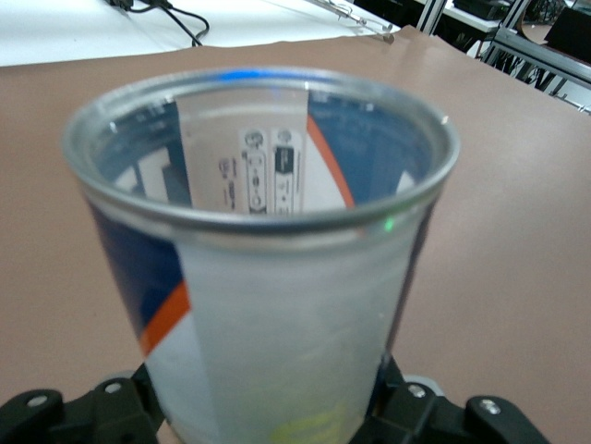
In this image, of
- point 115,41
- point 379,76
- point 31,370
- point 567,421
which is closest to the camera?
point 31,370

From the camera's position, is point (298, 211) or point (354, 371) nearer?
point (354, 371)

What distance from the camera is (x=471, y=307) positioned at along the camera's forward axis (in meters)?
0.326

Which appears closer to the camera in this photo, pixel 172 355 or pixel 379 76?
pixel 172 355

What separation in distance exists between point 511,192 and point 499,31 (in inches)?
53.94

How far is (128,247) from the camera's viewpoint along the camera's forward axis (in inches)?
3.41

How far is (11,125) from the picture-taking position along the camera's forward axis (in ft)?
1.183

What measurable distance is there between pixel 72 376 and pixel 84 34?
0.551 meters

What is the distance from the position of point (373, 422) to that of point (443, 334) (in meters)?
0.237

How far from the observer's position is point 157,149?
138mm

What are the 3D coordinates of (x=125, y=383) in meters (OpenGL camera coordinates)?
(-0.054, -0.049, -0.111)

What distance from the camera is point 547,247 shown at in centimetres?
41.9

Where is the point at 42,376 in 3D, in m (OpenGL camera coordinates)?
(-0.152, -0.090, -0.211)

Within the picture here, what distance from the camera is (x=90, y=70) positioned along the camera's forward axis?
46.9 centimetres

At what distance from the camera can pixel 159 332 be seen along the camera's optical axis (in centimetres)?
9.3

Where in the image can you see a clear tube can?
(269,268)

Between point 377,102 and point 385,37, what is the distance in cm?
85.8

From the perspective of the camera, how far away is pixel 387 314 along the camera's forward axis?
11.2 centimetres
